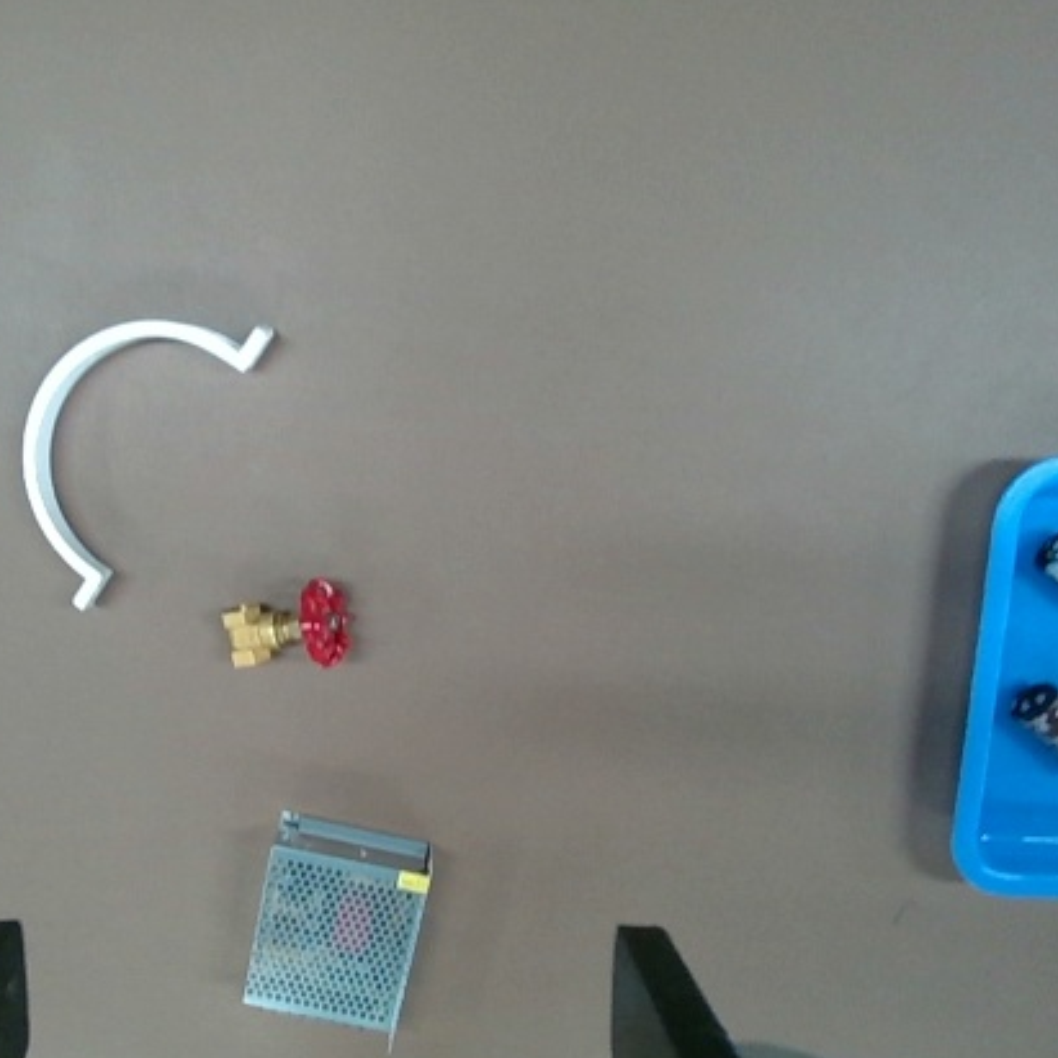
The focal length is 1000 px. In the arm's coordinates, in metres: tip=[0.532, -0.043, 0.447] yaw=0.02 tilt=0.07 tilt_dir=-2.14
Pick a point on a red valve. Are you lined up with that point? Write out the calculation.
Red valve: at (325, 619)
Going straight down, the gripper lands at: (392, 599)
Gap right in the image ≈ -0.038 m
Gap up in the image ≈ -0.005 m
Image right, in the arm's axes = (cos(yaw), sin(yaw)) = (cos(0.02), sin(0.02)) = (1.000, 0.020)
Image up, in the arm's axes = (-sin(yaw), cos(yaw)) = (-0.020, 1.000)
Move = gap right · image right + gap up · image up = -0.038 · (1.000, 0.020) + (-0.005) · (-0.020, 1.000) = (-0.038, -0.006) m
Goal = tip + move = (0.532, -0.043) + (-0.038, -0.006) = (0.494, -0.049) m
Length of the move = √((-0.038)² + (-0.006)²) = 0.038 m
Lined up (within 0.02 m)? 0.038 ≥ 0.02, so no
